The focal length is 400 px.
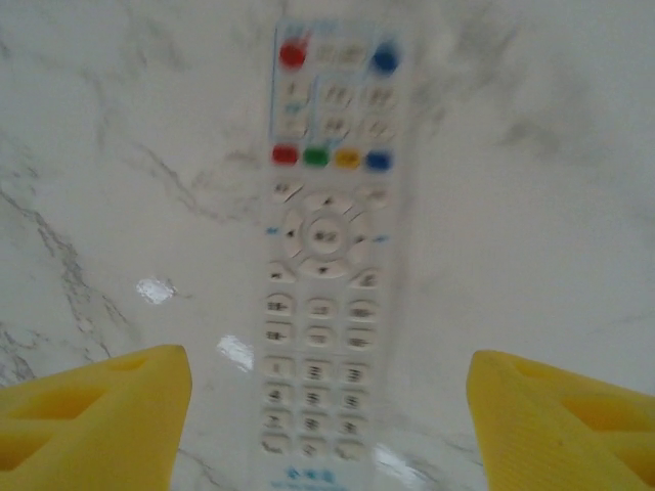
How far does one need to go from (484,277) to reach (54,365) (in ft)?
0.618

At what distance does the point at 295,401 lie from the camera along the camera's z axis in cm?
16.4

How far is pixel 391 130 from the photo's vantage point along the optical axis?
0.492 feet

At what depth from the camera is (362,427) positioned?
16.3 centimetres

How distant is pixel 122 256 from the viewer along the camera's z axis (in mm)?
165

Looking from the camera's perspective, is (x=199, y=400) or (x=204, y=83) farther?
(x=199, y=400)

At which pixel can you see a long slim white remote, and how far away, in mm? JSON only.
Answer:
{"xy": [325, 266], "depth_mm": 158}

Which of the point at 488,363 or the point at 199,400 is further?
the point at 199,400

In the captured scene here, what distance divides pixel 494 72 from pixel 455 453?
15.9 cm

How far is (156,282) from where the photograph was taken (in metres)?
0.166

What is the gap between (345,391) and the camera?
0.161 m

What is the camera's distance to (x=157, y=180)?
0.519 ft

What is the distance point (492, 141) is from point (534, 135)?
1.6 cm

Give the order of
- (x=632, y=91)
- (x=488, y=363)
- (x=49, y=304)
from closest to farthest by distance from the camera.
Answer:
(x=488, y=363) → (x=632, y=91) → (x=49, y=304)

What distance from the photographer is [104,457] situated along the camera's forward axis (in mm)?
61

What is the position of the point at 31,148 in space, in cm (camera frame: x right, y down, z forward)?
(-11.7, -3.8, 15.8)

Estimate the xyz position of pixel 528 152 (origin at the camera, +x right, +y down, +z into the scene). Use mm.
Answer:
(77, -34, 151)

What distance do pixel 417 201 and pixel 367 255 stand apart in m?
0.028
